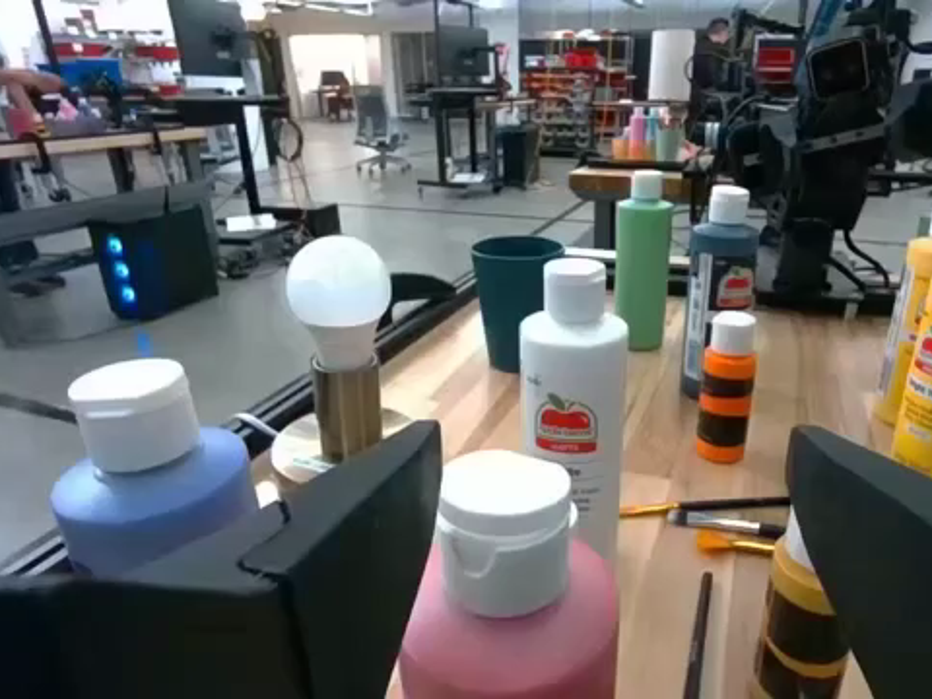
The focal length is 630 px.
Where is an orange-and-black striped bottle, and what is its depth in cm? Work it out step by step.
Location: (727, 385)
Edge pixels: (719, 460), (735, 312)
Size in pixels = sqrt((735 - 719)^2 + (460 - 312)^2) = 149 px
Actual size: about 9.0 cm
Depth = focal length * actual size / size in pixels = 630 * 9.0 / 149 = 38.1 cm
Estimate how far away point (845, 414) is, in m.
0.421
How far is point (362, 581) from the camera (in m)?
0.075
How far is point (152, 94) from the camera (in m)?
2.952
